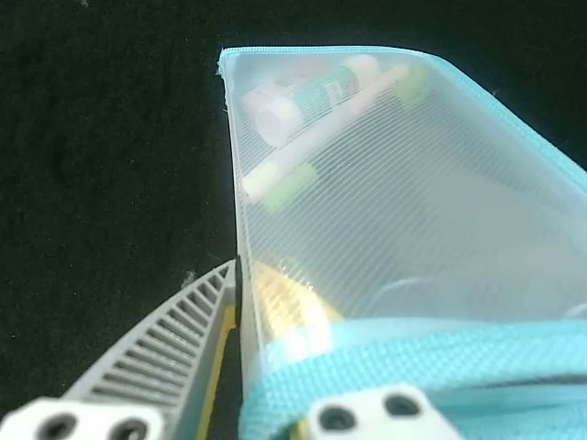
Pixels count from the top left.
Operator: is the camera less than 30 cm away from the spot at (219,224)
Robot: yes
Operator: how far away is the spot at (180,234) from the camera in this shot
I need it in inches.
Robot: 9.2
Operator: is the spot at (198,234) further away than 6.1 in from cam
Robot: yes
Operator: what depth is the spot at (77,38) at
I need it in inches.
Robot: 9.9
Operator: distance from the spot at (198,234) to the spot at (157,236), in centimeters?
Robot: 2.3
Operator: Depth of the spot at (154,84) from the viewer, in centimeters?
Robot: 24.8
